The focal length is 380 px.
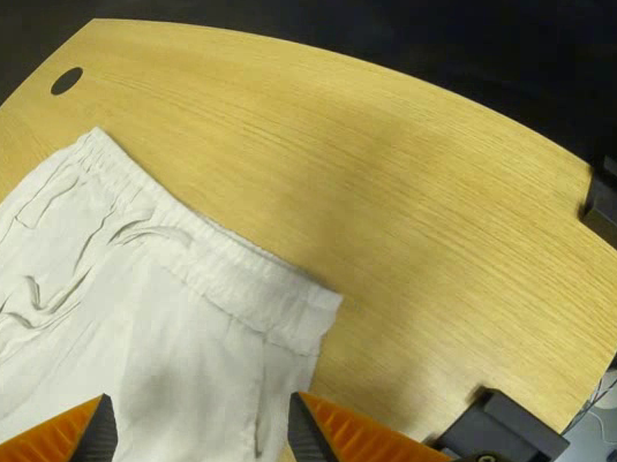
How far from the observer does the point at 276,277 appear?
207 millimetres

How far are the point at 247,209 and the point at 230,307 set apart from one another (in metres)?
0.08

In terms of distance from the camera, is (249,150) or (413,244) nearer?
(413,244)

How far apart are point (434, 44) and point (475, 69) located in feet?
0.43

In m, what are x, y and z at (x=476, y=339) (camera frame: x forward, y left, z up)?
(0.193, -0.103, -0.067)

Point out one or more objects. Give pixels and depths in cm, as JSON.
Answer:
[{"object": "gathered elastic waist", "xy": [234, 266], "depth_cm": 21.6}, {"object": "desk", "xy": [429, 203], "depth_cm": 23.2}, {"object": "trousers", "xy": [96, 318], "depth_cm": 21.2}]

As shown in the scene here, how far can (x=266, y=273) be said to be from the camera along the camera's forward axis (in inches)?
8.24

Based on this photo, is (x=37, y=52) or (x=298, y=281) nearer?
(x=298, y=281)

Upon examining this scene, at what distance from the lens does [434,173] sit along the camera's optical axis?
0.24m

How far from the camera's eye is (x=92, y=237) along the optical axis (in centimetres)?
24.3

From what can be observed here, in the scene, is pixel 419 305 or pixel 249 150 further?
pixel 249 150

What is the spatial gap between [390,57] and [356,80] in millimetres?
543

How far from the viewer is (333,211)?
0.24 metres

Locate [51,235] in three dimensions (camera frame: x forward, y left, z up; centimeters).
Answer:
(25.2, 21.1, -0.3)

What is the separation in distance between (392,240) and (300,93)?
0.15 m

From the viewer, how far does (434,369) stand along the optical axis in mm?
189

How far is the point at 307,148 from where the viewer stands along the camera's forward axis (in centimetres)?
26.2

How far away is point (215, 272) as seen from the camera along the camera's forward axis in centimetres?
21.6
